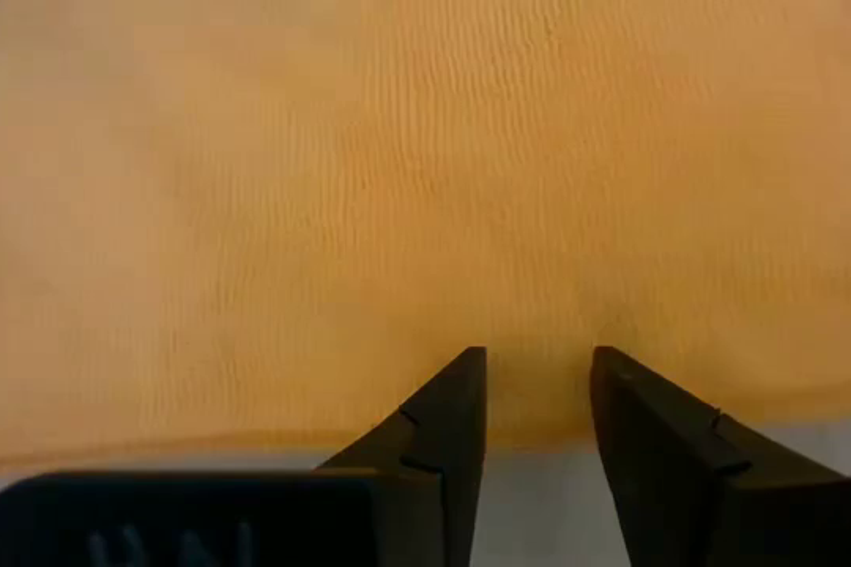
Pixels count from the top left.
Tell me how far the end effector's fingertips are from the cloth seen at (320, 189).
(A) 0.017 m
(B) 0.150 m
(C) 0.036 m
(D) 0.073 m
D
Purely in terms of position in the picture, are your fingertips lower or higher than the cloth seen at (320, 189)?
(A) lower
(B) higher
A
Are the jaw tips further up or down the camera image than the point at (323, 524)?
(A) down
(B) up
B
